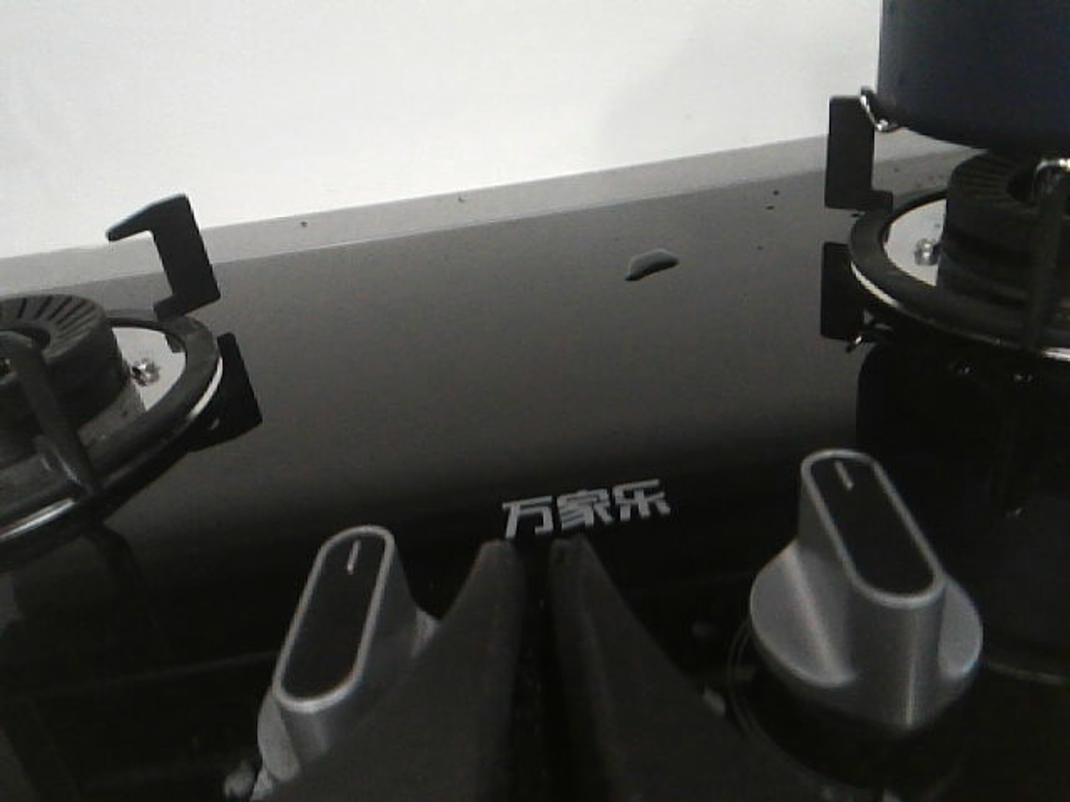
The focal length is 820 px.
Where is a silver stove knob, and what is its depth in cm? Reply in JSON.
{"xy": [863, 625], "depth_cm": 13.7}
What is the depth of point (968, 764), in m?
0.151
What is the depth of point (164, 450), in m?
0.297
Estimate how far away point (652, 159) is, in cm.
55.4
